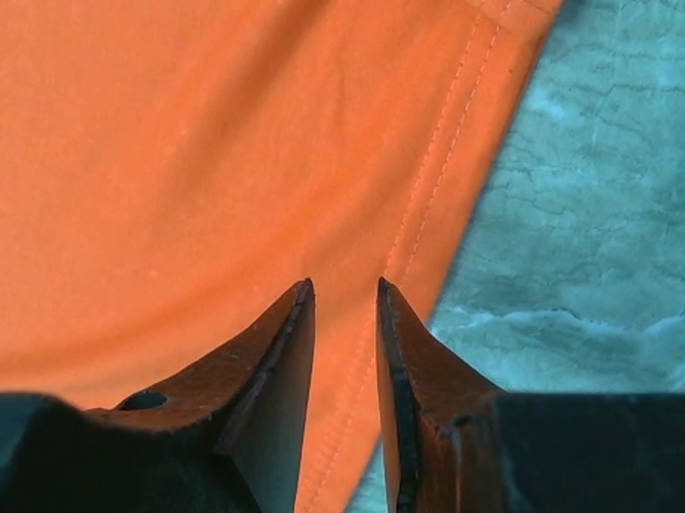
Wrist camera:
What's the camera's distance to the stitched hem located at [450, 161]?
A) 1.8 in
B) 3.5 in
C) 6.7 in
C) 6.7 in
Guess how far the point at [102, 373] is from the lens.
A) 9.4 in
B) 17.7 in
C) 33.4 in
A) 9.4 in
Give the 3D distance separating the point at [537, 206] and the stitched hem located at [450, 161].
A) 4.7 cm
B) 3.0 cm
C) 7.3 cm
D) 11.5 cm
B) 3.0 cm
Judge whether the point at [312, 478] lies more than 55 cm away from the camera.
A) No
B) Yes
A) No
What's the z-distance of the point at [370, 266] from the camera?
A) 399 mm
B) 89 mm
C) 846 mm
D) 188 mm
D) 188 mm
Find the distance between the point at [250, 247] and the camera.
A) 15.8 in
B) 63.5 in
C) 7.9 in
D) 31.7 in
C) 7.9 in
